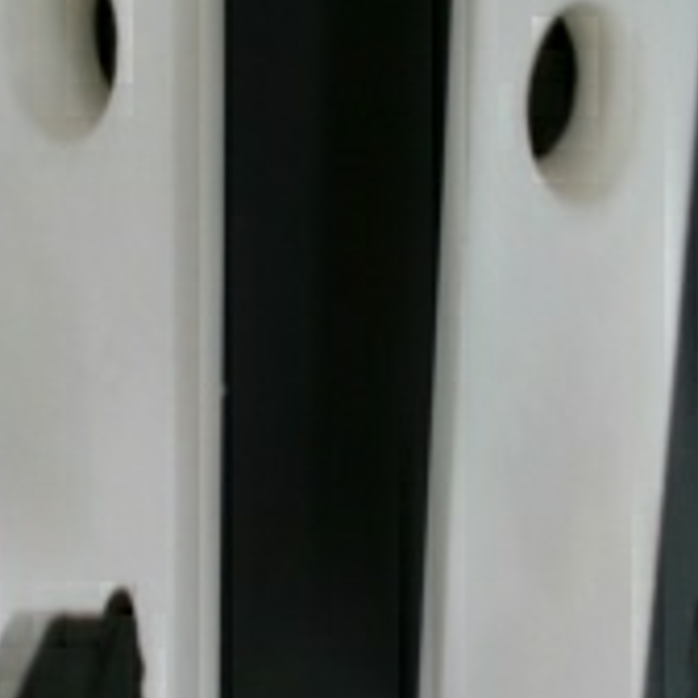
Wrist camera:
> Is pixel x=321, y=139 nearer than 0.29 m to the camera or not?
Yes.
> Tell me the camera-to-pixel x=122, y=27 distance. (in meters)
0.09
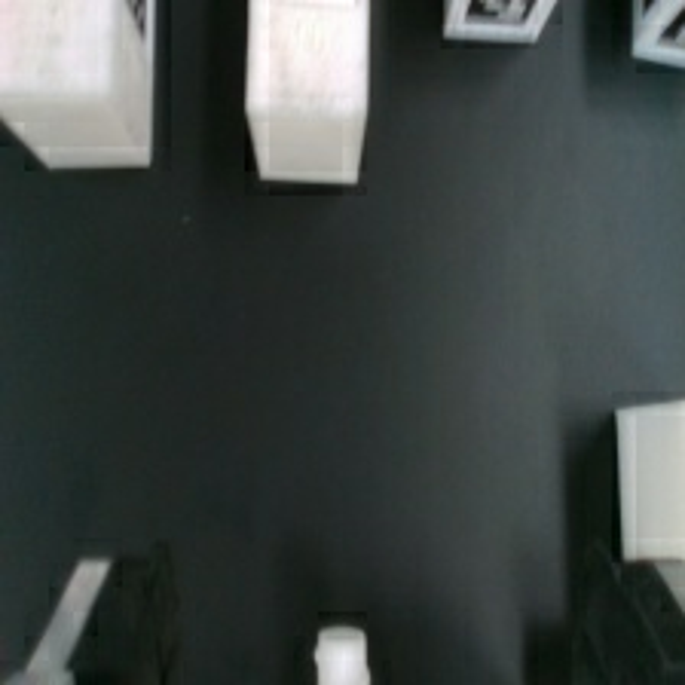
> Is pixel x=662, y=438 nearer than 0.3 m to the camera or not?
Yes.
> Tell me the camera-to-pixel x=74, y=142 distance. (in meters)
0.14
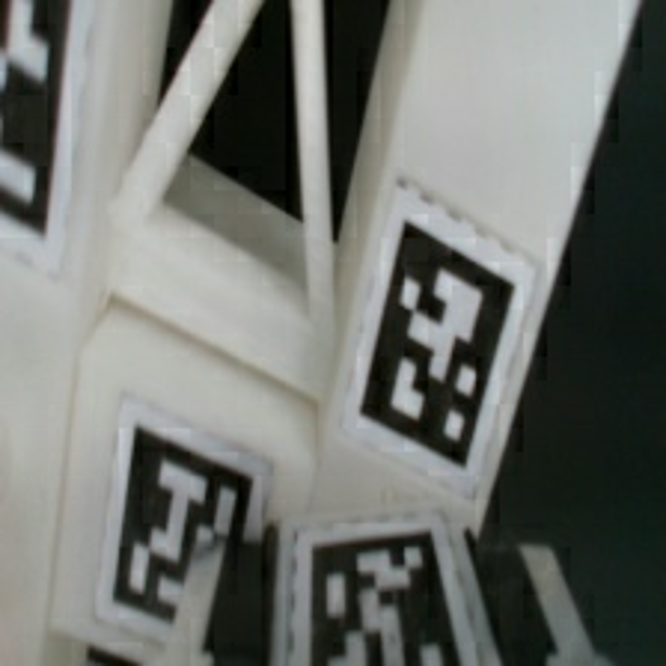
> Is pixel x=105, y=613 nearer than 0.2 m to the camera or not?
Yes.
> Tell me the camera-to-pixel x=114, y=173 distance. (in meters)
0.09
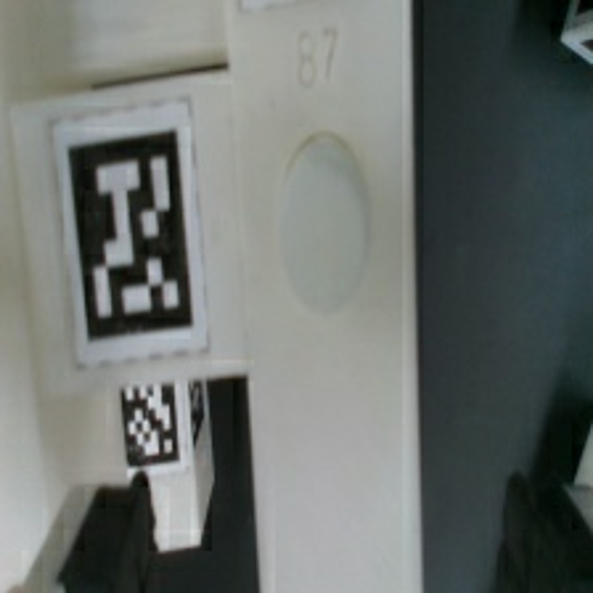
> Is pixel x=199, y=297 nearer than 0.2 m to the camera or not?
Yes.
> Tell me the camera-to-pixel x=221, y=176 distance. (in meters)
0.07
